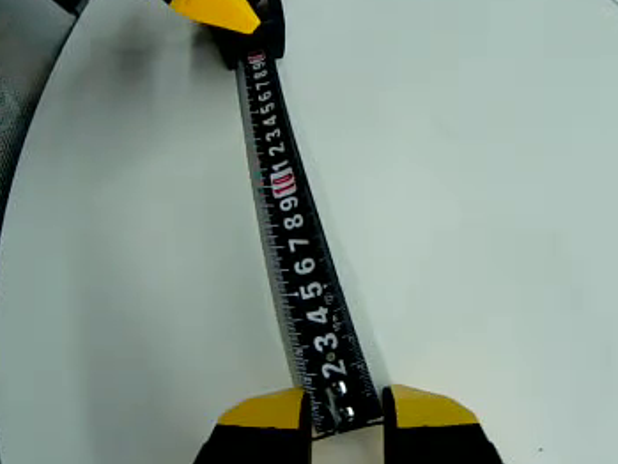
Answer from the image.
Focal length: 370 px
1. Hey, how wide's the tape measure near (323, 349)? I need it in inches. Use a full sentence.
The span of the tape measure near (323, 349) from edge to edge is 0.9 in.
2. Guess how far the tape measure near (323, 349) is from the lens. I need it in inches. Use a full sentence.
The camera sees the tape measure near (323, 349) at a depth of 4.6 in.
